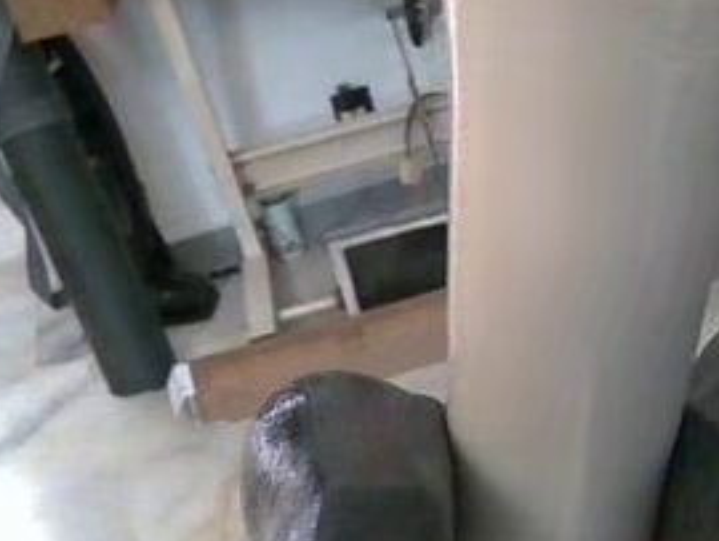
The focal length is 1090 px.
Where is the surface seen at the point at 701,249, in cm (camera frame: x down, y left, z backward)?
(-0.2, -2.5, -7.8)

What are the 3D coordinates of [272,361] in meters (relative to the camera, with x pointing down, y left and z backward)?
(0.138, 0.128, -1.661)

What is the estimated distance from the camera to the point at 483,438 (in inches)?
3.45

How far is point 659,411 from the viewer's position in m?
0.084

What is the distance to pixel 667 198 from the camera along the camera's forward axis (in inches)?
2.87

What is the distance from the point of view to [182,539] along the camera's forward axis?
4.781ft

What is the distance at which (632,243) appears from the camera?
0.074 meters

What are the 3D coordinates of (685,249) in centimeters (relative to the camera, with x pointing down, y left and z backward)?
(-0.2, -2.3, -7.7)

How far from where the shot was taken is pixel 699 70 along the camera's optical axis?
6.8cm

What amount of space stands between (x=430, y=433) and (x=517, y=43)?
3.5cm

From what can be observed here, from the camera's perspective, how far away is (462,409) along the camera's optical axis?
89mm

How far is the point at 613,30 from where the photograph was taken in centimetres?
6.6

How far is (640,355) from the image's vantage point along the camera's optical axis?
0.263 ft
